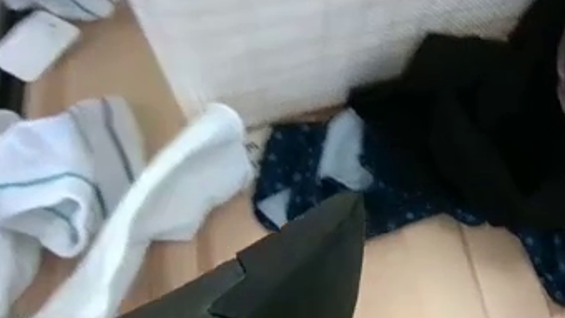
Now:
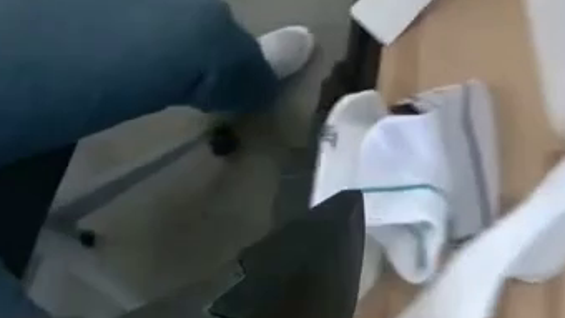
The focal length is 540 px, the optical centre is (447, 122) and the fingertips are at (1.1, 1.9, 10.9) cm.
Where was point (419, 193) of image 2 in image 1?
[62, 182]
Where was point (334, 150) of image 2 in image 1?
out of view
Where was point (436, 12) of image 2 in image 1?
[77, 53]
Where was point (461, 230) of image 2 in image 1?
[110, 206]
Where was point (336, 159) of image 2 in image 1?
out of view
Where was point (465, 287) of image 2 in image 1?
[107, 246]
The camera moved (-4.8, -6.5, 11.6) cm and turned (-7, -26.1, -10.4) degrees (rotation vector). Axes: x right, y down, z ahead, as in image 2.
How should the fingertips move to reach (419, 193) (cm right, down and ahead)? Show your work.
In image 1: (62, 182)
Lens distortion: small
Without the rotation = (62, 182) rotated by (7, 26.1, 10.4) degrees = (359, 72)
Disparity in y = 72 - 193 = -121 px
Pixels from centre = 72 - 122 = -50 px
Depth = (focal length * move down - pixels from centre * move ahead) / disparity = (540 * (-6.5) - (-50) * 11.6) / (-121) = (-3510 - (-580)) / (-121) = -2930 / (-121) = 24.2 cm
Right of the camera = (x - centre x) * depth / focal length = (419 - 447) * 24.2 / 540 = -1.3 cm
Down from the camera = (y - centre y) * depth / focal length = (193 - 122) * 24.2 / 540 = 3.2 cm
Offset = (right, down, depth) - fingertips = (-1.3, 3.2, 24.2) - (1.1, 1.9, 10.9) = (-2.4, 1.3, 13.3) cm
Between the fingers? no
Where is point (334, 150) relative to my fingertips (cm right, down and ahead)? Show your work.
In image 1: out of view, so can't triangulate
Estimated depth: about 23.2 cm
Right of the camera = (x - centre x) * depth / focal length = (334 - 447) * 23.2 / 540 = -4.9 cm
Down from the camera = (y - centre y) * depth / focal length = (150 - 122) * 23.2 / 540 = 1.2 cm
Offset = (right, down, depth) - fingertips = (-4.9, 1.2, 23.2) - (1.1, 1.9, 10.9) = (-6.0, -0.7, 12.3) cm
Between the fingers? no
